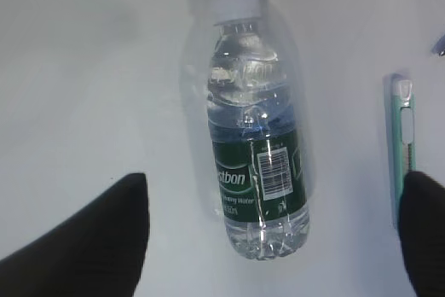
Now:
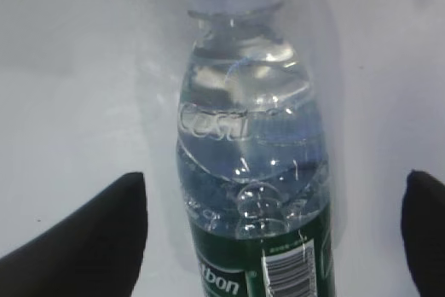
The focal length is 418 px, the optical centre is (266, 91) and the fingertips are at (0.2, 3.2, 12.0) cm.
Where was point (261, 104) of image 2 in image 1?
[252, 62]
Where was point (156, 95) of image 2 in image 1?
[191, 86]
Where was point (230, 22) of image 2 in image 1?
[235, 29]
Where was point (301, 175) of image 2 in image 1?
[278, 103]
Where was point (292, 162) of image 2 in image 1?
[271, 95]
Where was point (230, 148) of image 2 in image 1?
[237, 86]
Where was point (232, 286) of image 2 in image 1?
[241, 178]
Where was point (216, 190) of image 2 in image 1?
[229, 115]
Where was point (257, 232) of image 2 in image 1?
[253, 137]
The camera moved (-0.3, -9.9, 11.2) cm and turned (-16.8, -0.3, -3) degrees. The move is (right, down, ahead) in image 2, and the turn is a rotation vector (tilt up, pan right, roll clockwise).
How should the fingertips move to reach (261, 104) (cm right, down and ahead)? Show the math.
Match in image 1: (252, 62)
Lens distortion: small
Corrected for the turn = (252, 62) rotated by (16.8, 0.3, 3) degrees = (258, -68)
Parallax in y = -68 - 104 = -172 px
Pixels from centre = -68 - 91 = -159 px
Depth = (focal length · move down - pixels from centre · move ahead) / parallax = (418 · (-9.9) - (-159) · 11.2) / (-172) = (-4138.2 - (-1780.8)) / (-172) = -2357.4 / (-172) = 13.7 cm
Right of the camera = (x - centre x) · depth / focal length = (261 - 266) · 13.7 / 418 = -0.2 cm
Down from the camera = (y - centre y) · depth / focal length = (104 - 91) · 13.7 / 418 = 0.4 cm
Offset = (right, down, depth) - fingertips = (-0.2, 0.4, 13.7) - (0.2, 3.2, 12.0) = (-0.4, -2.8, 1.7) cm
If I closed now, would that point be between the fingertips? no
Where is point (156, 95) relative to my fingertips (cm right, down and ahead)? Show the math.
Match in image 1: (191, 86)
Lens distortion: small
Corrected for the turn = (191, 86) rotated by (16.8, 0.3, 3) degrees = (193, -45)
Parallax in y = -45 - 95 = -140 px
Pixels from centre = -45 - 91 = -136 px
Depth = (focal length · move down - pixels from centre · move ahead) / parallax = (418 · (-9.9) - (-136) · 11.2) / (-140) = (-4138.2 - (-1523.2)) / (-140) = -2615 / (-140) = 18.7 cm
Right of the camera = (x - centre x) · depth / focal length = (156 - 266) · 18.7 / 418 = -4.9 cm
Down from the camera = (y - centre y) · depth / focal length = (95 - 91) · 18.7 / 418 = 0.2 cm
Offset = (right, down, depth) - fingertips = (-4.9, 0.2, 18.7) - (0.2, 3.2, 12.0) = (-5.1, -3.0, 6.7) cm
If I closed now, would that point be between the fingertips? no
